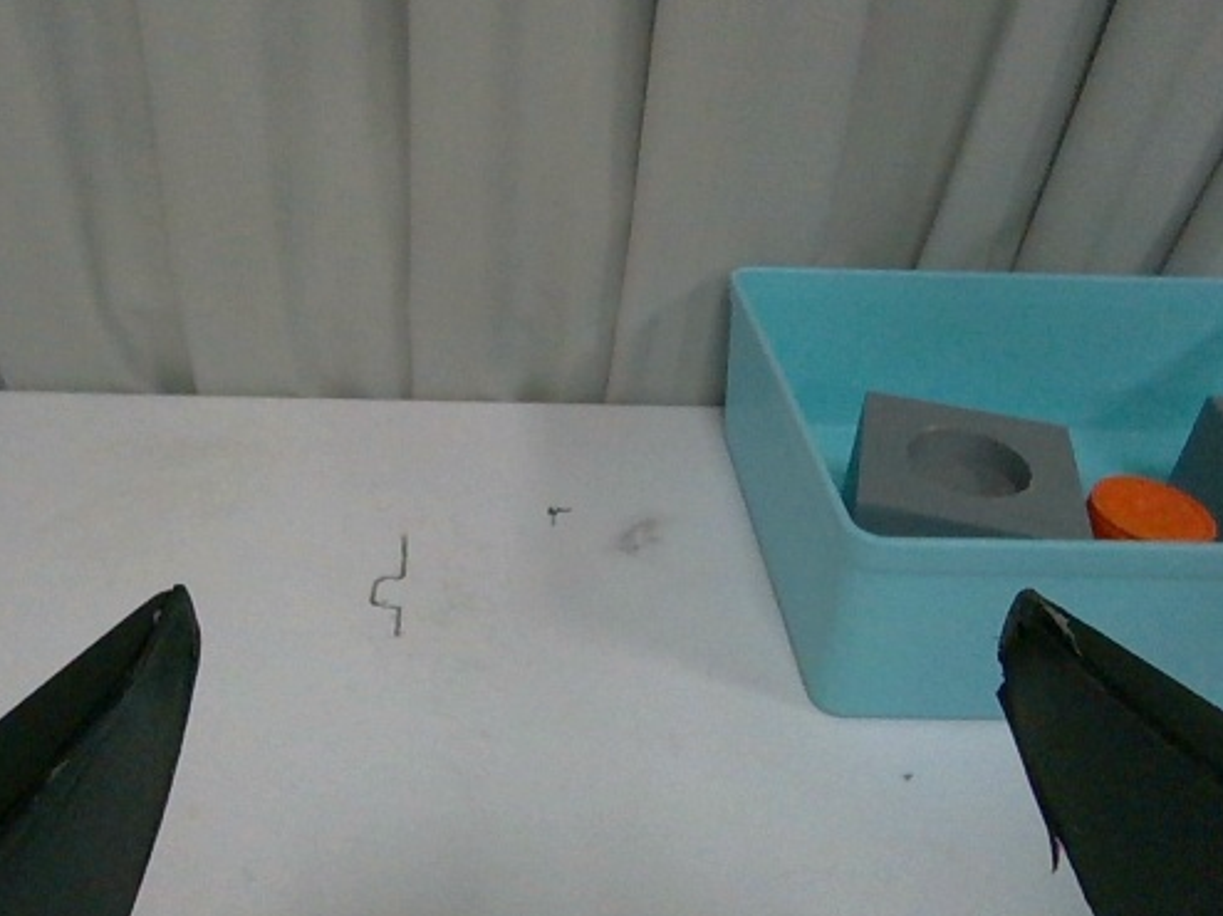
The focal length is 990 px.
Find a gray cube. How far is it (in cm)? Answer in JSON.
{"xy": [939, 466], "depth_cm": 43.5}
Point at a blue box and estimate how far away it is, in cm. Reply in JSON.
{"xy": [1115, 355], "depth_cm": 56.4}
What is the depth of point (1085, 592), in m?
0.361
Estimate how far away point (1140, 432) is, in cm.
58.8
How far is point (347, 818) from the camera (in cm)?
36.9
